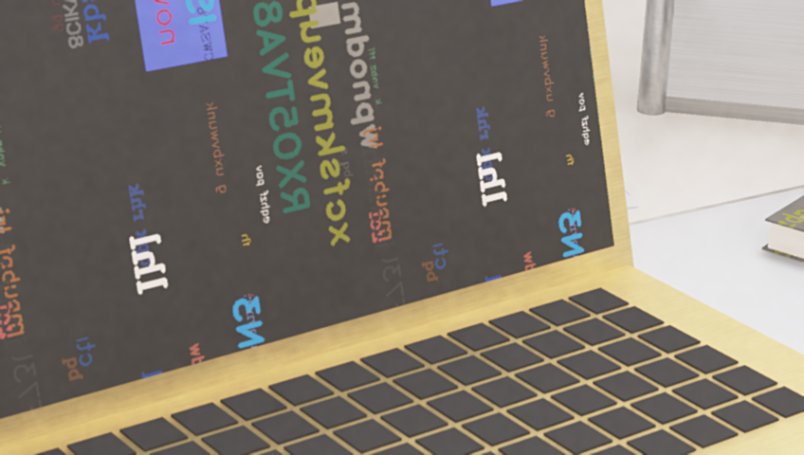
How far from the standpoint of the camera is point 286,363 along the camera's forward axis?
73.2 centimetres

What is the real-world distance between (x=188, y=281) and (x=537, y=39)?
6.68 inches

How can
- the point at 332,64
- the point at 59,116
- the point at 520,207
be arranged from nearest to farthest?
the point at 59,116, the point at 332,64, the point at 520,207

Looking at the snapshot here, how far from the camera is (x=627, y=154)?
961 millimetres

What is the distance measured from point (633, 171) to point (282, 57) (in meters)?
0.264

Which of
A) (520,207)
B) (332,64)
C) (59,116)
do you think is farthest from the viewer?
(520,207)

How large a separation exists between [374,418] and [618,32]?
47.7 centimetres

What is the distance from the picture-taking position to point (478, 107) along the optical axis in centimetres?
77.3

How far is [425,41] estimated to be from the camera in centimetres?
75.8

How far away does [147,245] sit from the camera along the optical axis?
697 mm

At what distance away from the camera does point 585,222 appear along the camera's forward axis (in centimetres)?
80.6

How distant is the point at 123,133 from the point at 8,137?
41 millimetres

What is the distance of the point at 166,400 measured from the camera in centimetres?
70.4

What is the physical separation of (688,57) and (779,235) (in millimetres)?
225

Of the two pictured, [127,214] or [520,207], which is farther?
[520,207]

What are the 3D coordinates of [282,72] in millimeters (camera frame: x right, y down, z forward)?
(-41, -53, 723)

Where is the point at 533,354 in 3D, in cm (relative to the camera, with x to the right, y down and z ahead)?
(4.6, 4.5, 74.4)

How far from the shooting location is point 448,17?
0.763 m

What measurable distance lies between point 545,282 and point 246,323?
0.131 meters

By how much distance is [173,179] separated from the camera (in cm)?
70.1

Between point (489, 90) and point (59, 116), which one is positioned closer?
point (59, 116)

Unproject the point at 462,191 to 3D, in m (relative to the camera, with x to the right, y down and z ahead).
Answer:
(0.022, -0.013, 0.771)

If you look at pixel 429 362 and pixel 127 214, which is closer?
pixel 127 214
